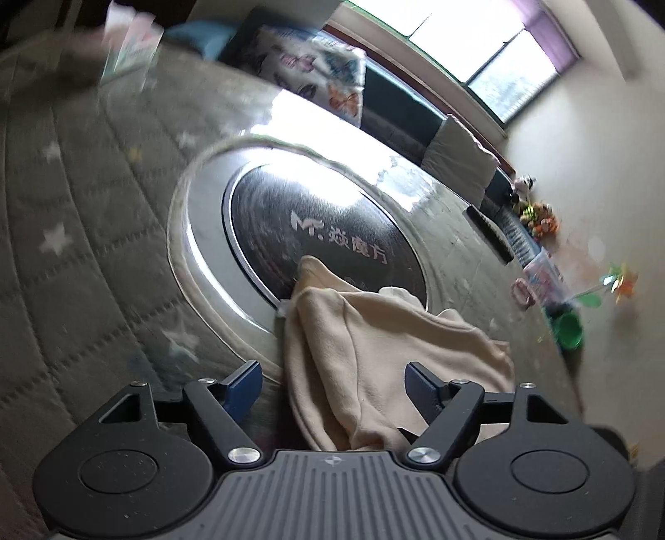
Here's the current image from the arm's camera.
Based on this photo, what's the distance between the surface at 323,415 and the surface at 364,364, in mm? It comes to 47 mm.
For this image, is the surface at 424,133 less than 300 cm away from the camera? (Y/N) Y
